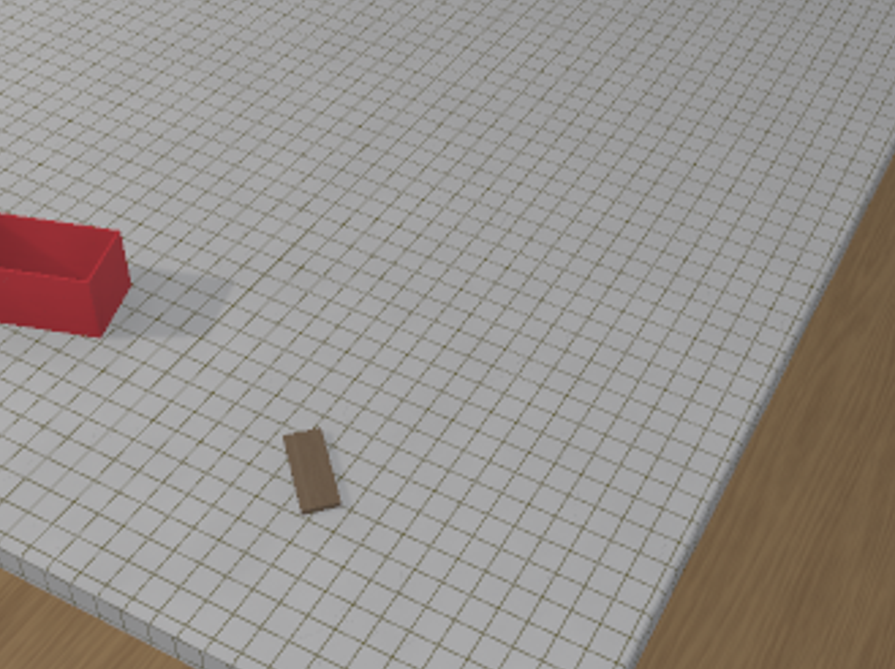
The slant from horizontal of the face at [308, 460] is 0°.
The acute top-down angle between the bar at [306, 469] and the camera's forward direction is 16°.
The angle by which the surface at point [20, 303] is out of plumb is 0°.
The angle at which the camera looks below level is 45°.
